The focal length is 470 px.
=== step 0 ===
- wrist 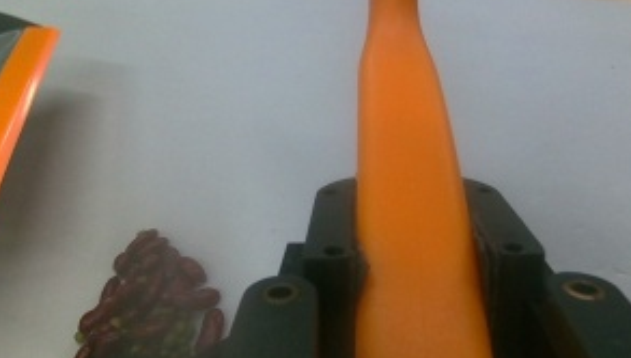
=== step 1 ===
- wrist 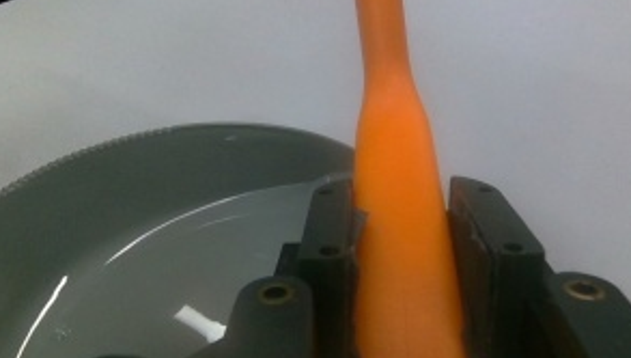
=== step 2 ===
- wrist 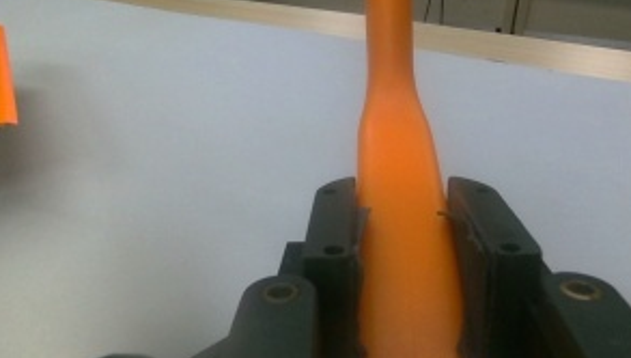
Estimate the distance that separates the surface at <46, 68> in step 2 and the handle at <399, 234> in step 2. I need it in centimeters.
40.9cm
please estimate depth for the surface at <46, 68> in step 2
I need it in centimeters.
41.2cm
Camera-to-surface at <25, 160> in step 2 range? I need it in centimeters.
30.8cm
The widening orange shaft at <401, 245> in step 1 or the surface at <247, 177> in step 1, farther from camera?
the surface at <247, 177> in step 1
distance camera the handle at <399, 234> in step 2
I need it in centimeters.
9.8cm
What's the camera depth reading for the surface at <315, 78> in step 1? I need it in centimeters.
27.2cm
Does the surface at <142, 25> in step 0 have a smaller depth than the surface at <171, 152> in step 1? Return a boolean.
false
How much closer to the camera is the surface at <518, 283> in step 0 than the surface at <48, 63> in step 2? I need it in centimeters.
34.4cm
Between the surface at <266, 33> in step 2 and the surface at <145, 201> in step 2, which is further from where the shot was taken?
the surface at <266, 33> in step 2
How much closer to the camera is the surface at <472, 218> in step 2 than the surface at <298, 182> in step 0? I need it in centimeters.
12.9cm
